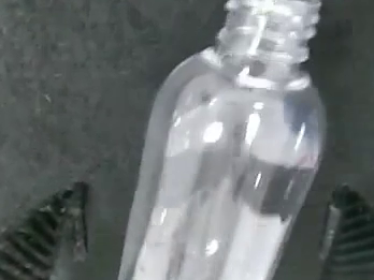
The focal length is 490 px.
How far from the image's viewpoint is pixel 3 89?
13.4 centimetres

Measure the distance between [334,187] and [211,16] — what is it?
0.210 ft

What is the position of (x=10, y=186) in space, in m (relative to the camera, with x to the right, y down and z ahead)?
(-0.055, 0.015, 0.149)

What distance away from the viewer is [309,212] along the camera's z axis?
0.512 ft

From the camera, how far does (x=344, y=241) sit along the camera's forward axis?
107mm

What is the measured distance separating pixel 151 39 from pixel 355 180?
0.240 ft

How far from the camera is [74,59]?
0.130 m

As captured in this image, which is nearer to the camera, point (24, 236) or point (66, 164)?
point (24, 236)

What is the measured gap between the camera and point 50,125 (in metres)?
0.139

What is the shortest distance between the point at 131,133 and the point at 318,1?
0.198ft

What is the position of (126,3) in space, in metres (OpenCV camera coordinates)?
(-0.016, -0.035, 0.124)

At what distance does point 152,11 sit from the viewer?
0.125m

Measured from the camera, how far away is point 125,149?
14.3 cm

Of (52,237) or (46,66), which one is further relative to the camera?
(46,66)

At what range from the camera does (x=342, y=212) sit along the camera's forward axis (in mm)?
116

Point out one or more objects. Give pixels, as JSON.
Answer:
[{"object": "uncapped bottle", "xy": [216, 203]}]

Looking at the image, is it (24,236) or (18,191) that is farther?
(18,191)

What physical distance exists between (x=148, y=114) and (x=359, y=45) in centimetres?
5.8
